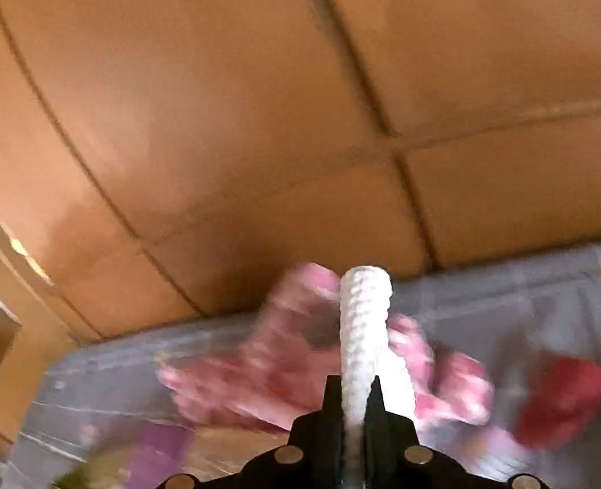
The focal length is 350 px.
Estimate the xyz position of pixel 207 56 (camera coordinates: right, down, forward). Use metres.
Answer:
(-0.099, -0.192, 0.314)

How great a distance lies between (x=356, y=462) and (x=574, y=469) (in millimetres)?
220

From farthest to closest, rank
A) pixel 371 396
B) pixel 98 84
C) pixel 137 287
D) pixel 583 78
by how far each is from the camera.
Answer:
pixel 137 287 → pixel 98 84 → pixel 583 78 → pixel 371 396

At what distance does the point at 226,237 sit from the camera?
1.518 ft

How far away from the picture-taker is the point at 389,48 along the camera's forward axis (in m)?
0.274

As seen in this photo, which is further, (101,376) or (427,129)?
(101,376)

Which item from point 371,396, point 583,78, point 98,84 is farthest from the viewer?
point 98,84

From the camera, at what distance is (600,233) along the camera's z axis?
1.010 ft

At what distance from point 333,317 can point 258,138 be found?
21.3cm

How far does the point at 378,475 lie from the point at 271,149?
34.2 centimetres

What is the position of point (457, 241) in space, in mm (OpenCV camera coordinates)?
(181, -7, 380)

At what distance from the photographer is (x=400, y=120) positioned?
1.032 ft

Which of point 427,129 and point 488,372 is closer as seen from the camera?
point 488,372

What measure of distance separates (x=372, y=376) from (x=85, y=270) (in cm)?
67.6

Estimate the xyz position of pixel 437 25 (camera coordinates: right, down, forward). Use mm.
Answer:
(109, -197, 248)

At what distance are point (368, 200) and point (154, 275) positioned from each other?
0.376m

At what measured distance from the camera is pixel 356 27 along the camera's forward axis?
269 millimetres

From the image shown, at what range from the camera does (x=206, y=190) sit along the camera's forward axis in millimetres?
421

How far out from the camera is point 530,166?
299 millimetres

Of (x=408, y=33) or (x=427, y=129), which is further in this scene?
(x=427, y=129)

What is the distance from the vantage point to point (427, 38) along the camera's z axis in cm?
25.8

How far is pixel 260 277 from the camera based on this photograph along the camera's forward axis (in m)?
0.494

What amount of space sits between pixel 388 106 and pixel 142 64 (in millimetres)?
269
